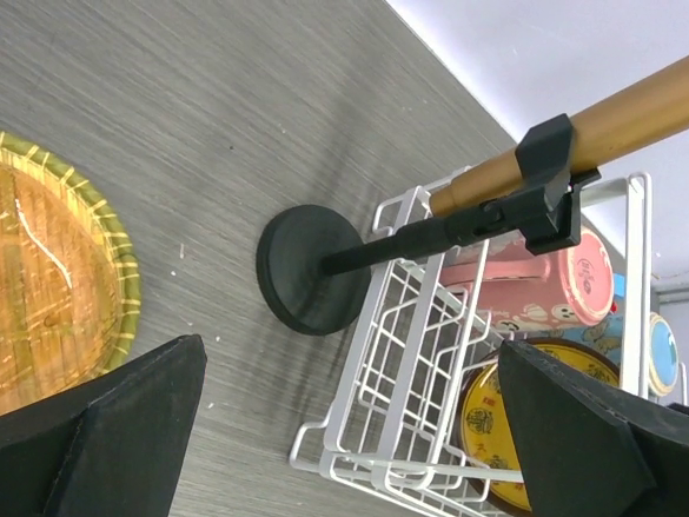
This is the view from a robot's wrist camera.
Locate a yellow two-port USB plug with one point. No yellow two-port USB plug visible
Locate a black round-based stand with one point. <312, 277>
